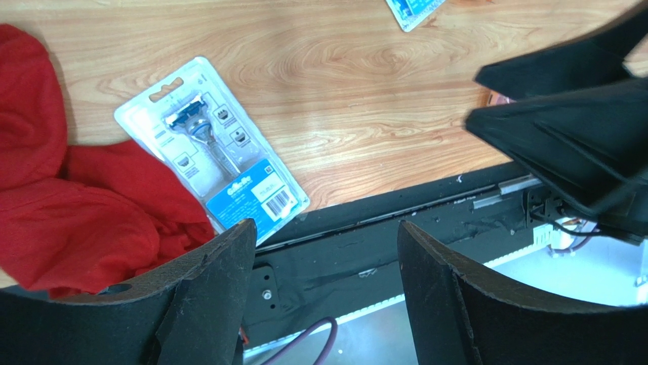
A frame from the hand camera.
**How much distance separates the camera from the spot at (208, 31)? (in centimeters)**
32.3 cm

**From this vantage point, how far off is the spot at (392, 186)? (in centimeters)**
43.7 cm

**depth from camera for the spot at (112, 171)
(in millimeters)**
298 mm

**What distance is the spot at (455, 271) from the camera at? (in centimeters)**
8.6 cm

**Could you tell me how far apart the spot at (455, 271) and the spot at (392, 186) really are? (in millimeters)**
355 mm

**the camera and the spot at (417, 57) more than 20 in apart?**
no

